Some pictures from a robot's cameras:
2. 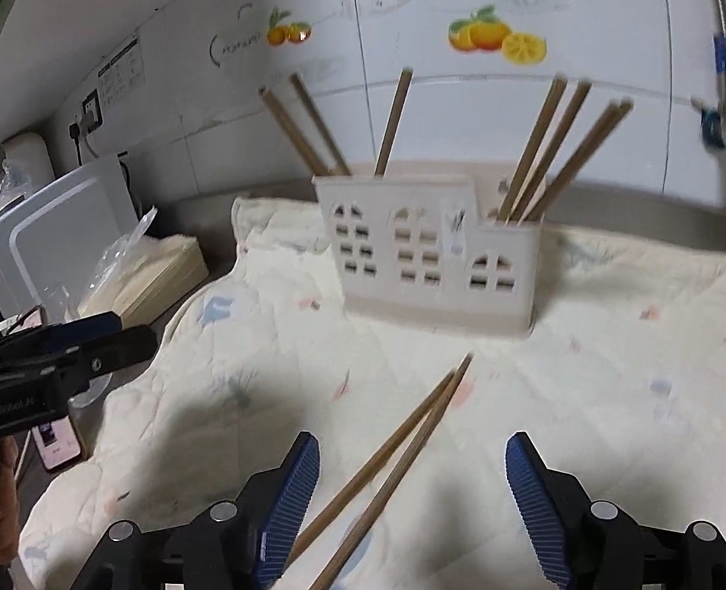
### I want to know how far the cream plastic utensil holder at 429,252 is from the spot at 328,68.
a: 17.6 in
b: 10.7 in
b

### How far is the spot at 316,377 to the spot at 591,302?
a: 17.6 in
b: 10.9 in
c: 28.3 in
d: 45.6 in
b

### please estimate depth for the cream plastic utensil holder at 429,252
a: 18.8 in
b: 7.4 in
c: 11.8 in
c

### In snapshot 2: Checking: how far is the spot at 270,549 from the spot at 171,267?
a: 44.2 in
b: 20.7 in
b

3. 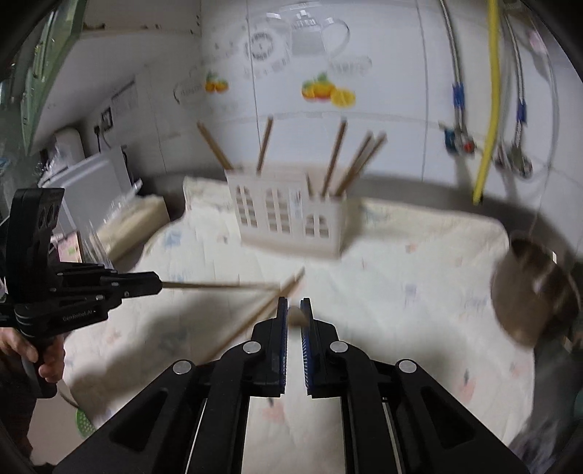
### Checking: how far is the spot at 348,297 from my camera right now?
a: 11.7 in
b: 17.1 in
a

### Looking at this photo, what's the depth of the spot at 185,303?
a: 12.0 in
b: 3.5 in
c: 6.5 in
a

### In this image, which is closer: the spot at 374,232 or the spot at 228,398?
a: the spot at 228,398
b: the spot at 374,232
a

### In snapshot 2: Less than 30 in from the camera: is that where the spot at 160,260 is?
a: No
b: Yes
b

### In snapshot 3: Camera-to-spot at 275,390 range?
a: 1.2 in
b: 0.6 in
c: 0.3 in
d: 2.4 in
d

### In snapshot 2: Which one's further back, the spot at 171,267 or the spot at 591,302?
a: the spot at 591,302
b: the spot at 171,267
b

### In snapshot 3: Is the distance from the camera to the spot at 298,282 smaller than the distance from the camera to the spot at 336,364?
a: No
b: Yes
a

